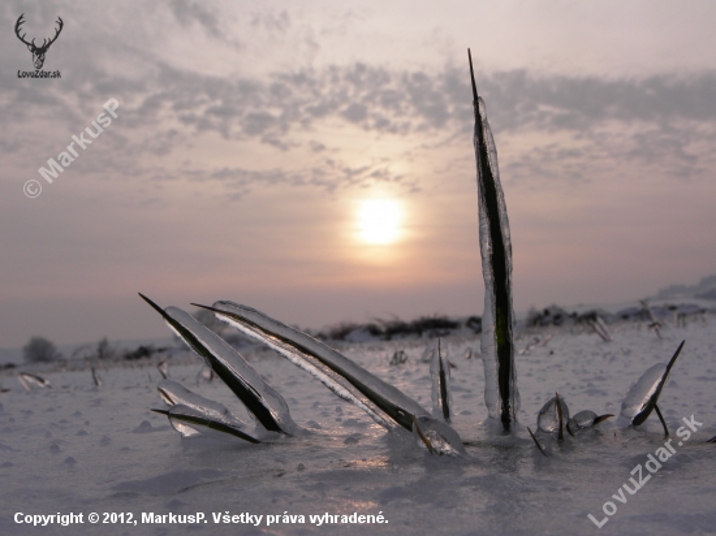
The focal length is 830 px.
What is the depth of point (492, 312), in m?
0.263
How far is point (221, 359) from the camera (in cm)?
29.1
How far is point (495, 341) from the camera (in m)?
0.265
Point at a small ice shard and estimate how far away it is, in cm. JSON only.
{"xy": [494, 272], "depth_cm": 25.8}
